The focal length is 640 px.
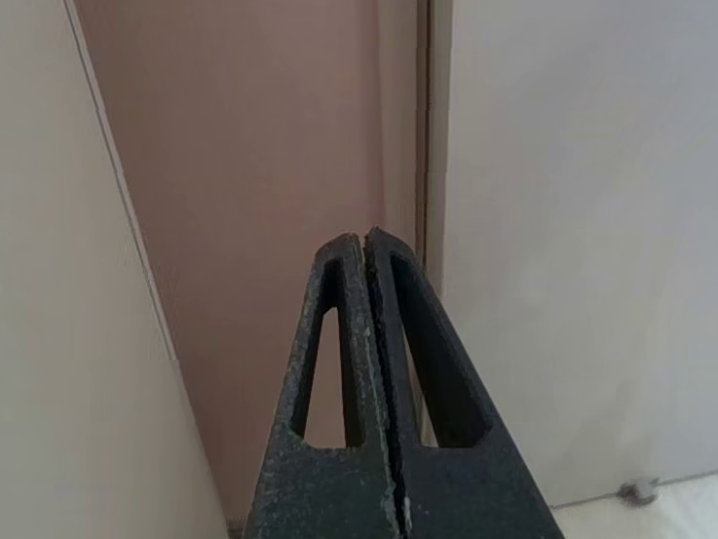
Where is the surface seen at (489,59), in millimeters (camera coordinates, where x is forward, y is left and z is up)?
(561, -111, 181)

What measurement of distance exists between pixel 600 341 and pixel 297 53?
49.4 centimetres

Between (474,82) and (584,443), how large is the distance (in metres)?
0.57

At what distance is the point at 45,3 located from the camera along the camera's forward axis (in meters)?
0.38

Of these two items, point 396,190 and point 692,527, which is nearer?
point 396,190

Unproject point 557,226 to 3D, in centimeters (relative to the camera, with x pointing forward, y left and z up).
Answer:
(67.6, -20.4, 4.4)

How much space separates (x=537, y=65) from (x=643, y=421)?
0.56 m

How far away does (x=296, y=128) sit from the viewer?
0.62 m

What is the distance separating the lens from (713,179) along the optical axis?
67.9 centimetres

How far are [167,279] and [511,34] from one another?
0.43 m

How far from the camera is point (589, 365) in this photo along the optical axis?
31.92 inches

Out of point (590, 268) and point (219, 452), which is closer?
point (590, 268)

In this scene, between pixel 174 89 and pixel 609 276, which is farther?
pixel 609 276

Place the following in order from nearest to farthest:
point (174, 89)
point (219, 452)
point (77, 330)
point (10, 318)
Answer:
point (10, 318) → point (77, 330) → point (174, 89) → point (219, 452)

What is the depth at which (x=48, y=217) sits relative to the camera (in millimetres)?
332

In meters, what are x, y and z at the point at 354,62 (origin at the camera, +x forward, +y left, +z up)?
(0.598, 0.006, 0.193)

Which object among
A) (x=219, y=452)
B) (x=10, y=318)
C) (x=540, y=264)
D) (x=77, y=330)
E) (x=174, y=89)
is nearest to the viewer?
(x=10, y=318)

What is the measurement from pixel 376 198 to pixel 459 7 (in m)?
0.21

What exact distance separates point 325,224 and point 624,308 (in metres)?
0.37

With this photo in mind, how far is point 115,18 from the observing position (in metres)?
0.54

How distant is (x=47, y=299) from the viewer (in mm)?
315

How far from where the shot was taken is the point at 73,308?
1.153 feet

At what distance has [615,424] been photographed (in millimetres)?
892
